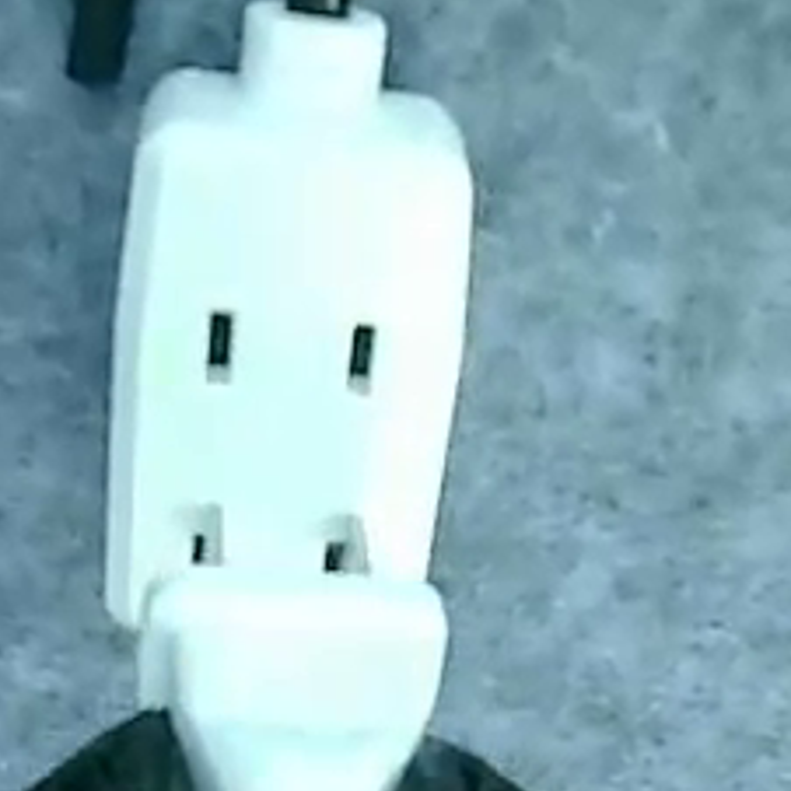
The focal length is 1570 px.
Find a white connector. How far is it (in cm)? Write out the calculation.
Pixel: (299, 232)
Endpoints: (111, 518), (432, 538)
Apparent span = √((432 - 111)² + (538 - 518)²) = 322 px
Real span ≈ 2.7 cm
Depth = focal length × real span / apparent span = 1570 × 2.7 / 322 = 13.2 cm
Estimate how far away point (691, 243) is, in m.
0.146
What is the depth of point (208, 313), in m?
0.129
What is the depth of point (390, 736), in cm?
12.7
